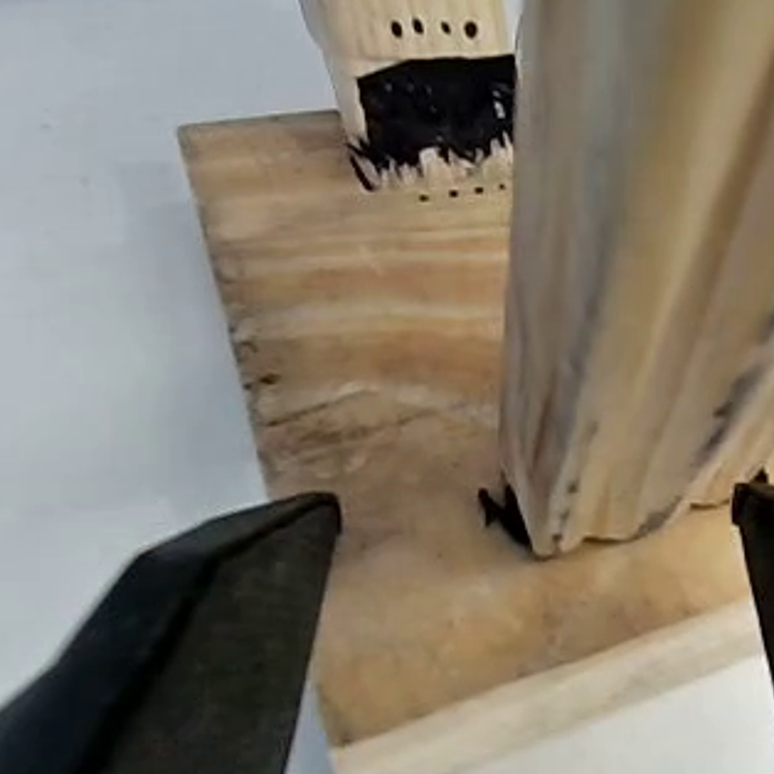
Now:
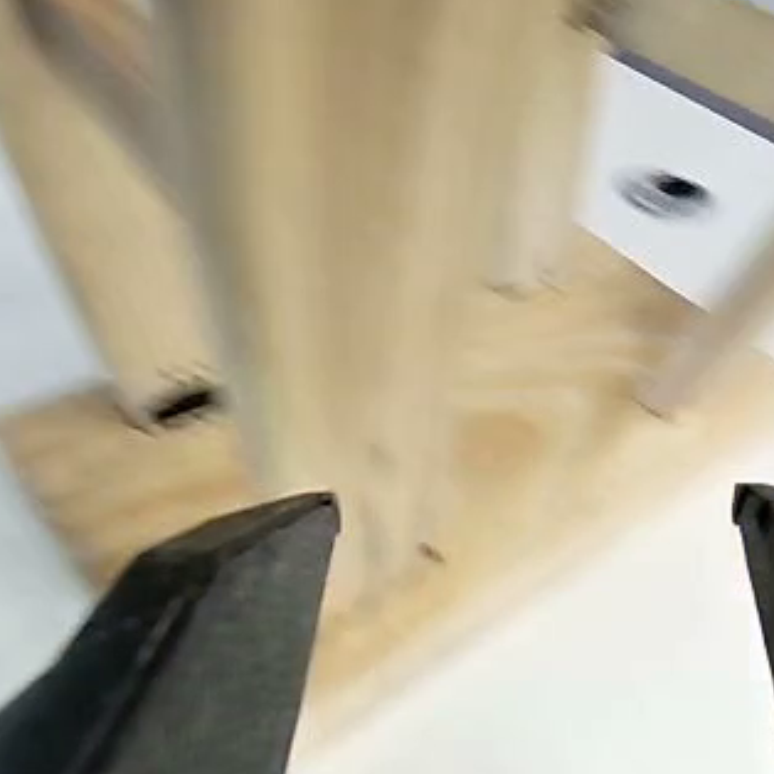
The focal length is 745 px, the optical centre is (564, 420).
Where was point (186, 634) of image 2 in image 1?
on the gripper
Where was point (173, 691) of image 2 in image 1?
on the gripper
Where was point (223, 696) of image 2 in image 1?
on the gripper
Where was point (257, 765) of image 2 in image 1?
on the gripper
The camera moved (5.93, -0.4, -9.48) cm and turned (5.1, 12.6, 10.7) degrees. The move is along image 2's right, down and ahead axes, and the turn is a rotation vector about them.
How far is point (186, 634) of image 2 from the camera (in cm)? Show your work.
Match in image 1: it moves with the camera, so can't triangulate
Depth by eye ≈ 6.5 cm
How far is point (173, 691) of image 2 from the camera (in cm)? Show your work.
Match in image 1: it moves with the camera, so can't triangulate
Depth by eye ≈ 6.2 cm
